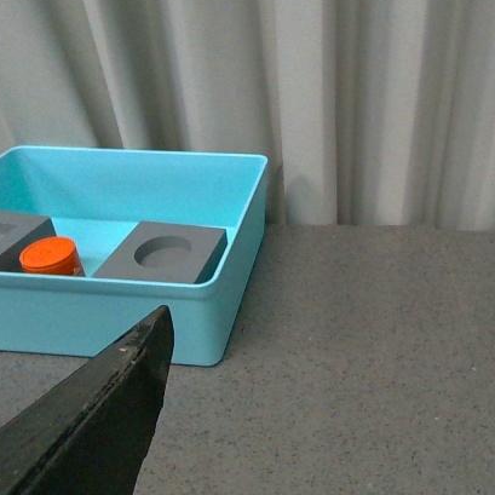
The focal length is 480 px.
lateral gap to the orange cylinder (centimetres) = left 24.9
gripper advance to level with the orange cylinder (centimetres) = 27.4
